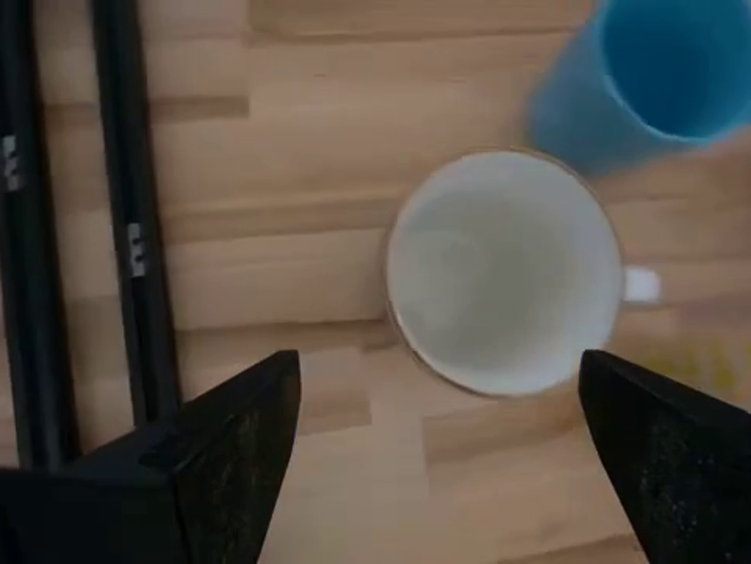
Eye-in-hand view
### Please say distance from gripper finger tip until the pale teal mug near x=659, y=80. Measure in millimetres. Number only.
247

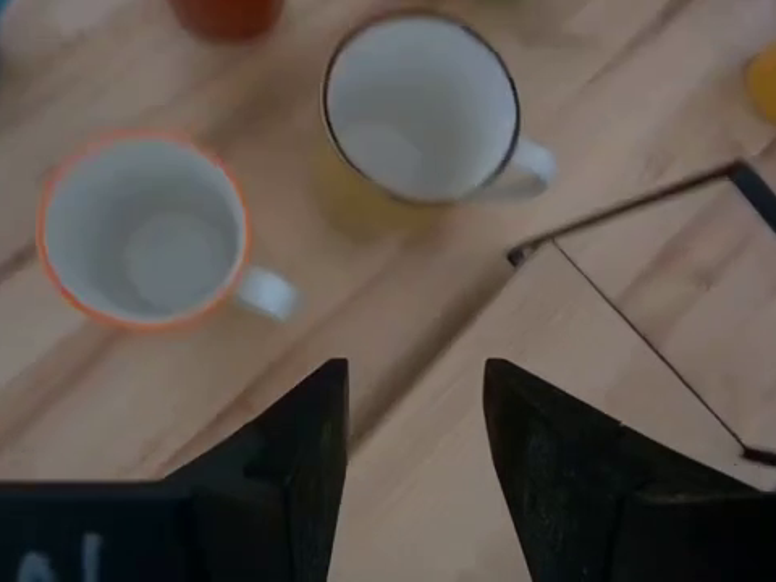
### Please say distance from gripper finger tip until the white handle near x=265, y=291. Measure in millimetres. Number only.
144

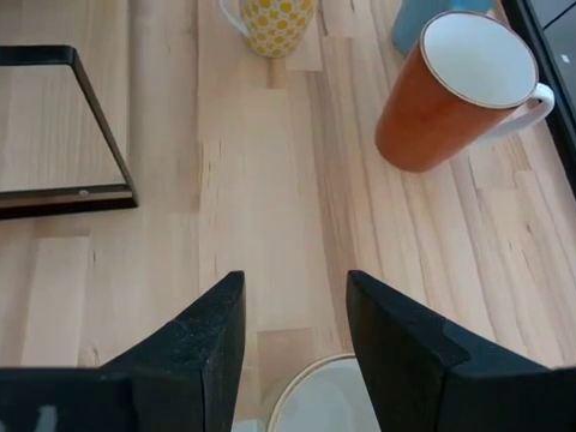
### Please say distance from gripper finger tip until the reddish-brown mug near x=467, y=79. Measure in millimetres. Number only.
257

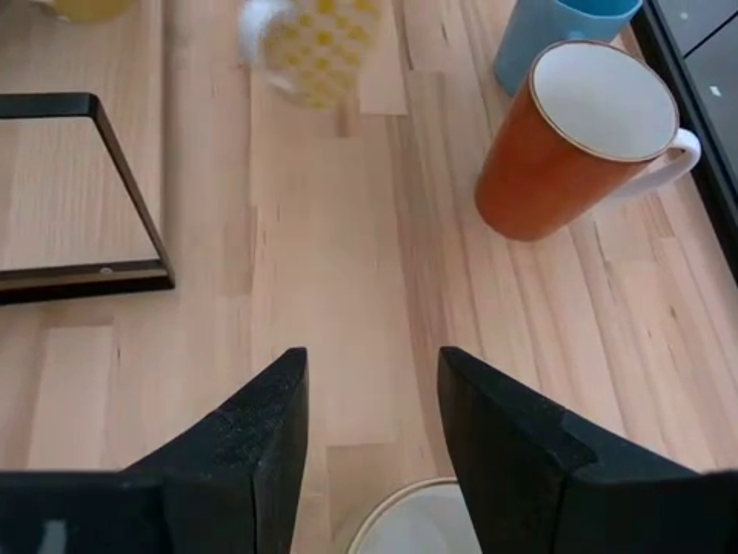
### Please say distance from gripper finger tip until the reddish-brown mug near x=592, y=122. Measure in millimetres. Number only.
259

